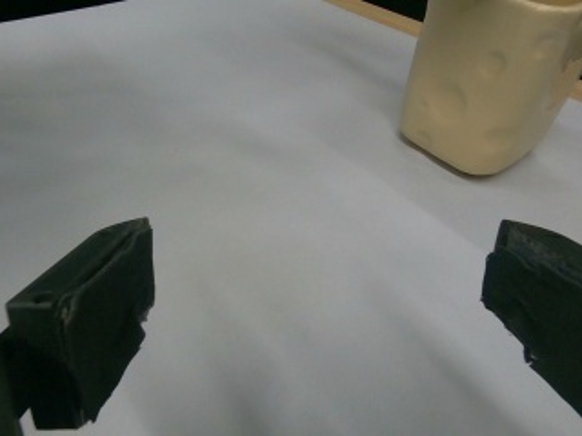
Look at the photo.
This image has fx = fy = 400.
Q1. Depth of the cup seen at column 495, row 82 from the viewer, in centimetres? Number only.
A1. 22.2

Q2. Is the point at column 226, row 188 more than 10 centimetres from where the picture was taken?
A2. yes

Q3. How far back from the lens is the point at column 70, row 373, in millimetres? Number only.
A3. 61

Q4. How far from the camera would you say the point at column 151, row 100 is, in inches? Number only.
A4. 13.1

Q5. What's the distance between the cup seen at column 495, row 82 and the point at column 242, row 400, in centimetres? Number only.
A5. 21.1

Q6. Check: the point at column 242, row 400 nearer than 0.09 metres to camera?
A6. no

